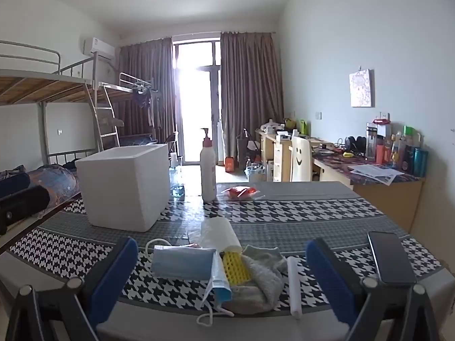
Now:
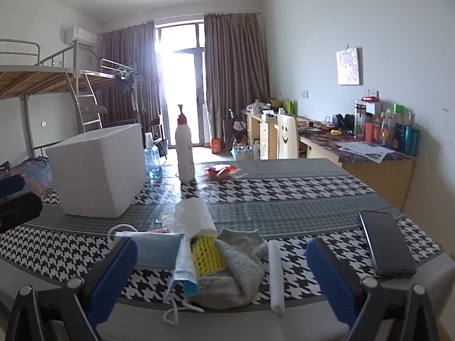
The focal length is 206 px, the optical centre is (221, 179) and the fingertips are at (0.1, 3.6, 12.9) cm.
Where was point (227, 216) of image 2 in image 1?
[249, 235]
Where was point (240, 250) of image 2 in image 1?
[263, 265]
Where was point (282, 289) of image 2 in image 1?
[299, 298]
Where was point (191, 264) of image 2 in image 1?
[224, 275]
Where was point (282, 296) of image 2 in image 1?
[299, 304]
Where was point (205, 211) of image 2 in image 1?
[230, 229]
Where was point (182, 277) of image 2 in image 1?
[219, 285]
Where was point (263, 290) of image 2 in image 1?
[283, 299]
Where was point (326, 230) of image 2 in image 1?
[338, 248]
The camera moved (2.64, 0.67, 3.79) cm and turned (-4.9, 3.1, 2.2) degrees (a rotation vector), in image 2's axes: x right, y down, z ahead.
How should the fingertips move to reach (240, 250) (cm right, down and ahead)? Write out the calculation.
In image 1: (263, 265)
Lens distortion: too large to triangulate
Depth ~ 25.2 cm
Right of the camera ~ 2.4 cm
Down from the camera ~ 9.1 cm
From the fingertips = (right, down, depth) - fingertips = (2.4, 9.1, 25.2) - (0.1, 3.6, 12.9) = (2.3, 5.5, 12.3) cm
Would the fingertips close on that exact spot? no
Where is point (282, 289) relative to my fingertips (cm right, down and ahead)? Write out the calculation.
In image 1: (299, 298)
Lens distortion: too large to triangulate
Depth ~ 19.9 cm
Right of the camera ~ 6.7 cm
Down from the camera ~ 12.2 cm
From the fingertips = (right, down, depth) - fingertips = (6.7, 12.2, 19.9) - (0.1, 3.6, 12.9) = (6.6, 8.6, 7.0) cm
Would the fingertips close on that exact spot? no
